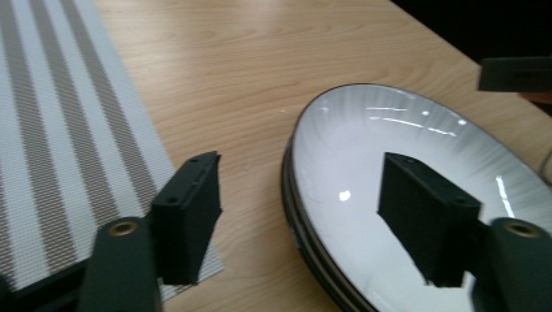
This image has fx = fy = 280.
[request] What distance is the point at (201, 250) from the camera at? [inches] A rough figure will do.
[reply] About 3 in from the camera.
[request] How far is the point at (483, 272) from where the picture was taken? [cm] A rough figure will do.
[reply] Estimated at 7 cm.
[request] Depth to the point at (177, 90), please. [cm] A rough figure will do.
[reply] It's roughly 23 cm from the lens.
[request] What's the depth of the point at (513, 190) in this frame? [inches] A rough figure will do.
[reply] Roughly 8 in.
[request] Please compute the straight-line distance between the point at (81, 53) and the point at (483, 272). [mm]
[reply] About 278 mm, straight-line.
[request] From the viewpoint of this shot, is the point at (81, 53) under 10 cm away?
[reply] no
